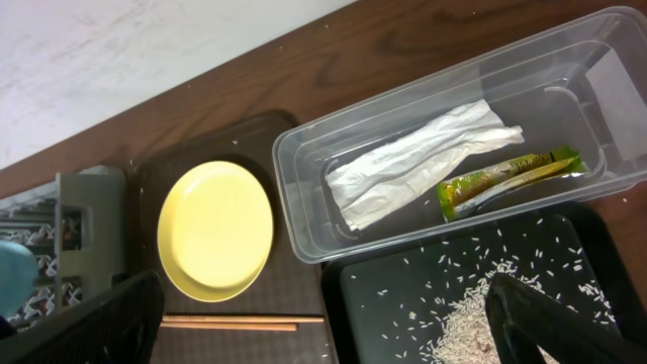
in my own camera frame should I move up or down so I'm pointing straight at the black tray seen at <365, 311>
Return JSON. Answer: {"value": "down"}
What's the camera depth reading for the white napkin seen at <376, 183>? Use cm. Roughly is fine. Return JSON. Answer: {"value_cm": 38}
I'm aiming for the plate seen at <214, 226>: left or right from here? Return JSON. Answer: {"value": "left"}
Tool tip moves 40 cm along its heading. Still short of the plate seen at <214, 226> afterwards? Return JSON. Answer: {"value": false}
